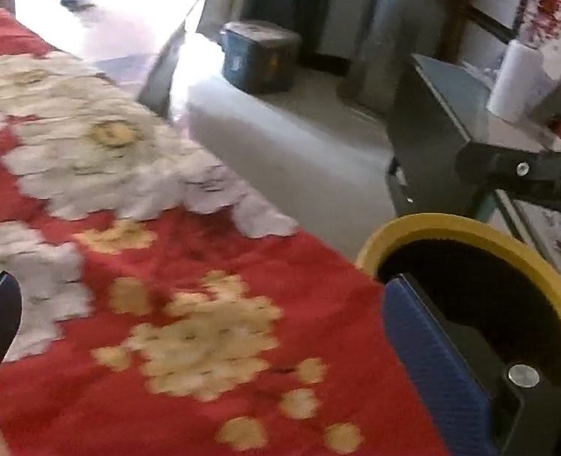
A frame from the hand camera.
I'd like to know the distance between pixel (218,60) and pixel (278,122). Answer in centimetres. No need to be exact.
Roughly 57cm.

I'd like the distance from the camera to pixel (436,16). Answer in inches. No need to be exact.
68in from the camera.

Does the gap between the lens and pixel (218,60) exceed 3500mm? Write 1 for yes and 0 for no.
0

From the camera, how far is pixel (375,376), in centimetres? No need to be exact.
24cm.

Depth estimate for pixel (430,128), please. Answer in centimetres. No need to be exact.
Around 114cm.

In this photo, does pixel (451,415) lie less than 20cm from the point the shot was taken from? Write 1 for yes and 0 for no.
1

